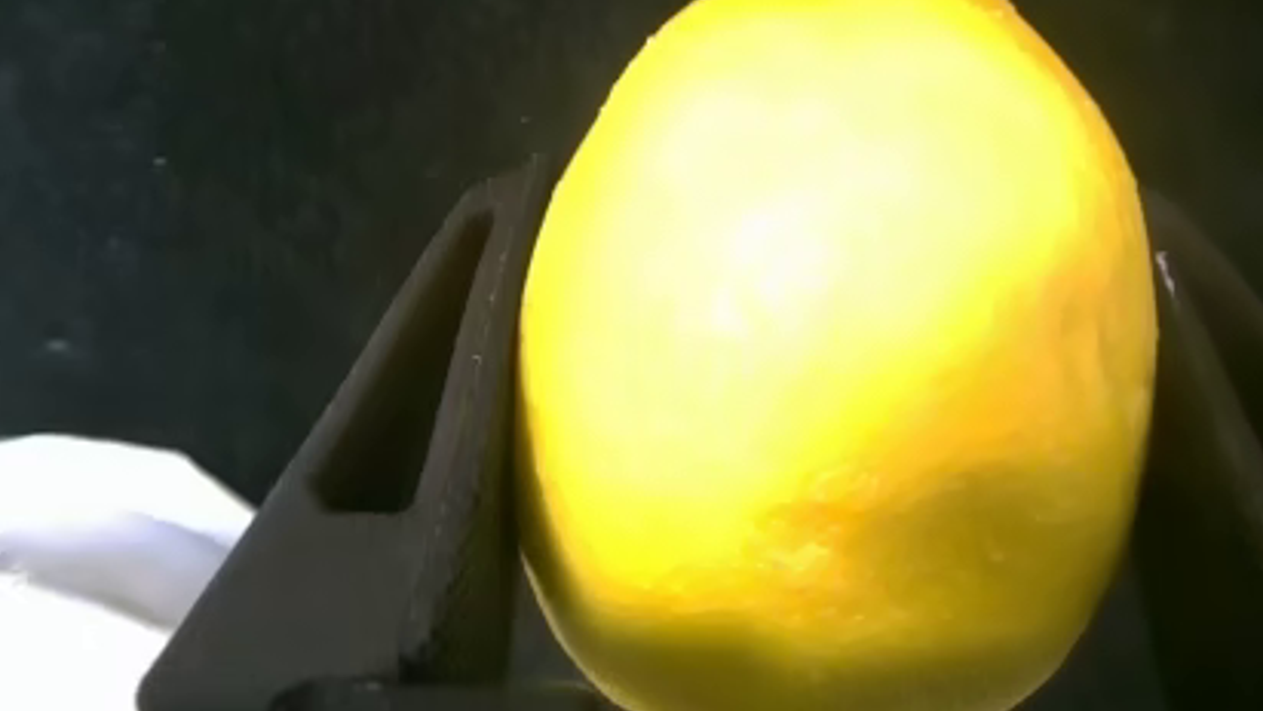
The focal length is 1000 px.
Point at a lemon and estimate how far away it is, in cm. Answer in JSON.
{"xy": [841, 332], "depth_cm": 7.5}
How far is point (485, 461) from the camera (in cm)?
8.5
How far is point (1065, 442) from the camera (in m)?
0.082
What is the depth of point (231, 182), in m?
0.143
